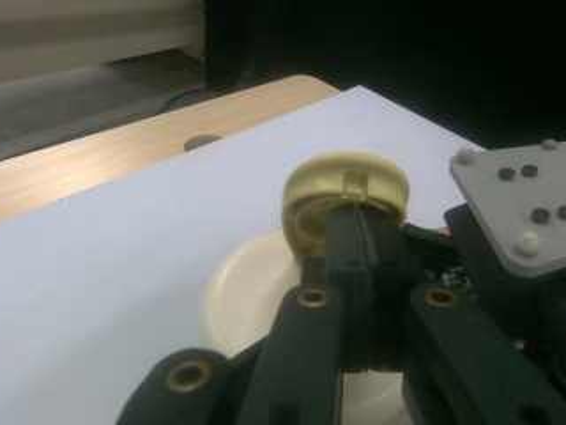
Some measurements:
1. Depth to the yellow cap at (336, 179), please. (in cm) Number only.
9.6
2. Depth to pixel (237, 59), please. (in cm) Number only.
139.0
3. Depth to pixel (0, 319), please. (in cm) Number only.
23.2
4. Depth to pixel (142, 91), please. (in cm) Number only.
174.8
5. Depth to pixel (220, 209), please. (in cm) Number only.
31.8
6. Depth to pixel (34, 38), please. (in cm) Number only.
125.6
